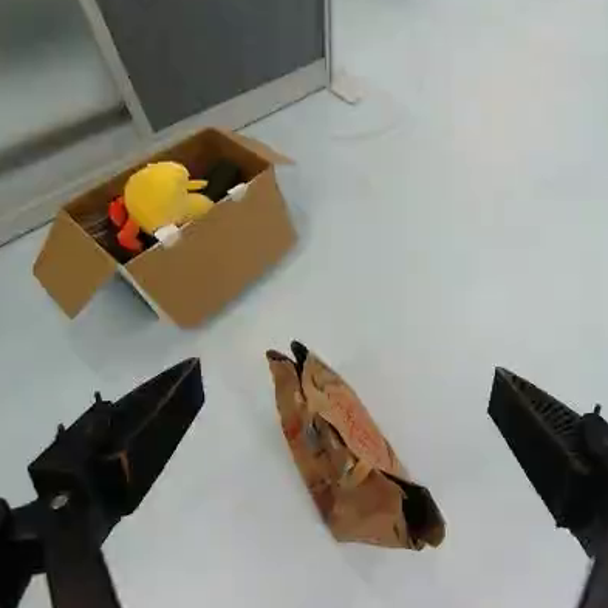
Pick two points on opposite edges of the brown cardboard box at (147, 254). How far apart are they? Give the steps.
Real size ≈ 57.9 cm
Opposite edges: (57, 303), (278, 184)
Size in the image = √((278 - 57)² + (303 - 184)²) = 251 px
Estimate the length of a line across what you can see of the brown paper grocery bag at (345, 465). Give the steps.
Real size ≈ 33.2 cm
Opposite edges: (269, 364), (407, 548)
Size in the image = √((407 - 269)² + (548 - 364)²) = 230 px
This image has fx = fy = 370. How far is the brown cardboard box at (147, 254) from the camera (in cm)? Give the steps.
Distance = focal length × real size / size in the image = 370 × 57.9 / 251 = 85.4 cm
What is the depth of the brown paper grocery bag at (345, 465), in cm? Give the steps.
Distance = focal length × real size / size in the image = 370 × 33.2 / 230 = 53.4 cm
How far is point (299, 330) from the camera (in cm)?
101.9
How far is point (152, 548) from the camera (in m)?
0.740
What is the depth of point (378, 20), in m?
2.209
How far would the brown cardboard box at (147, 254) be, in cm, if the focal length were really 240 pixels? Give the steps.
Distance = focal length × real size / size in the image = 240 × 57.9 / 251 = 55.4 cm
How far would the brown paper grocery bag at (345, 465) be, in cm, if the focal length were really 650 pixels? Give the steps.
Distance = focal length × real size / size in the image = 650 × 33.2 / 230 = 93.8 cm
